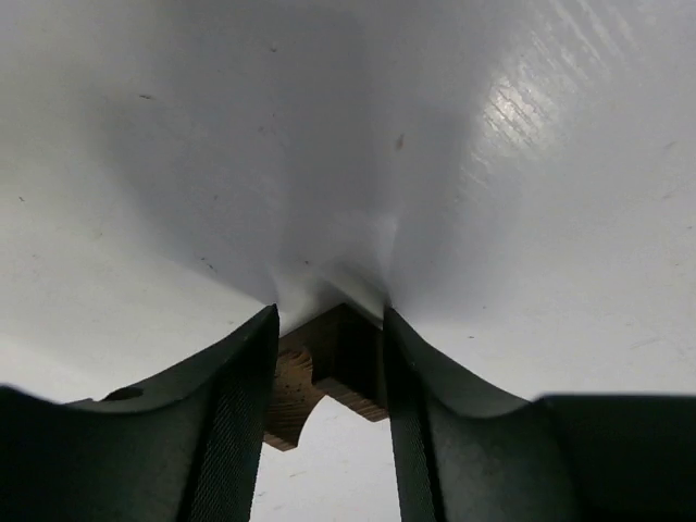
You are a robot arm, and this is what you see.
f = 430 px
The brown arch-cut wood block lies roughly 2.0 centimetres from the fingertips.
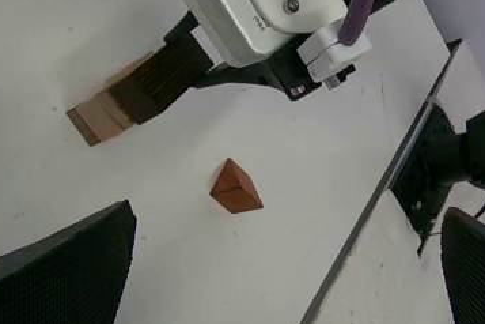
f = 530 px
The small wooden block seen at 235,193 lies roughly 29.2 centimetres from the fingertips.
